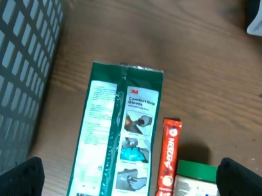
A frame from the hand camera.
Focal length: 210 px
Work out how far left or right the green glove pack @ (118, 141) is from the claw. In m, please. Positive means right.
-0.018

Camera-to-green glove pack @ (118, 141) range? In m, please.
0.360

